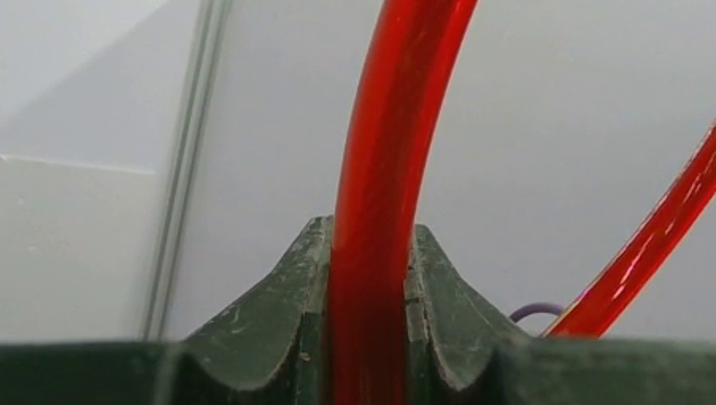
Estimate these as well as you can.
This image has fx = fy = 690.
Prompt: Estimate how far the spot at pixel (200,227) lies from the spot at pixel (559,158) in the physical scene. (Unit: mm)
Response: Roughly 541 millimeters.

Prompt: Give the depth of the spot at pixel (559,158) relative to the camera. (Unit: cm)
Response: Roughly 85.1 centimeters.

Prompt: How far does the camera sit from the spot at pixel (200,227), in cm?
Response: Roughly 105.7 centimeters.

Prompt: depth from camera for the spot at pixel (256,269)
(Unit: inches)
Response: Roughly 40.0 inches.

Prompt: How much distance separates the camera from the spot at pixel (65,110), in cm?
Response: Roughly 86.0 centimeters.

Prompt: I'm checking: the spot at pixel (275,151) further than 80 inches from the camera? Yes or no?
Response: No.

